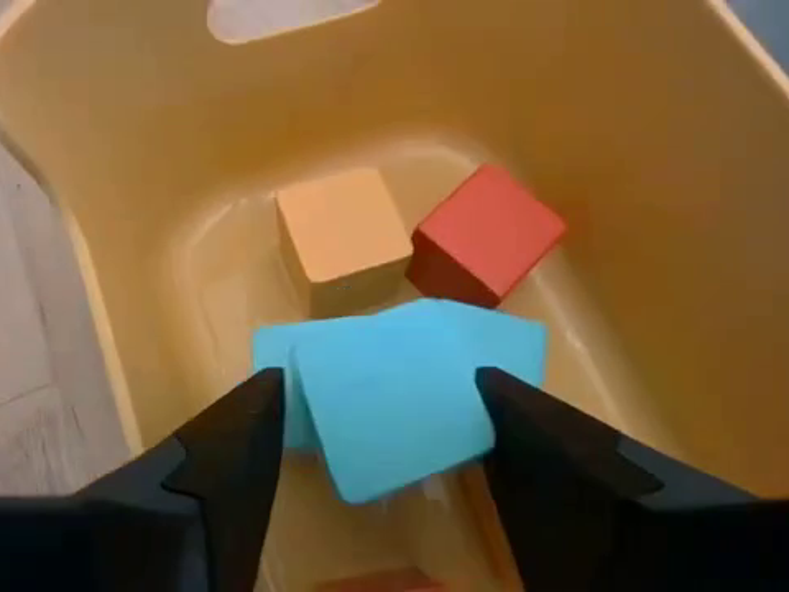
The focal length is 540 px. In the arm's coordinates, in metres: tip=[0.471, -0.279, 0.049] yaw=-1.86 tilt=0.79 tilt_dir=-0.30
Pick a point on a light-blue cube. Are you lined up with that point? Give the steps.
Light-blue cube: pixel (400, 395)
Where the gripper would land if lowered straight down: (379, 390)
Gap right in the image ≈ 0.002 m
Gap up in the image ≈ -0.004 m
Image right, in the arm's axes = (cos(yaw), sin(yaw)) = (cos(-1.86), sin(-1.86)) = (-0.285, -0.958)
Image up, in the arm's axes = (-sin(yaw), cos(yaw)) = (0.958, -0.285)
Move = gap right · image right + gap up · image up = 0.002 · (-0.285, -0.958) + (-0.004) · (0.958, -0.285) = (-0.004, -0.001) m
New position = tip + move = (0.471, -0.279) + (-0.004, -0.001) = (0.467, -0.280) m
Length of the move = √((-0.004)² + (-0.001)²) = 0.004 m
Lined up (within 0.02 m)? 0.004 < 0.02, so yes
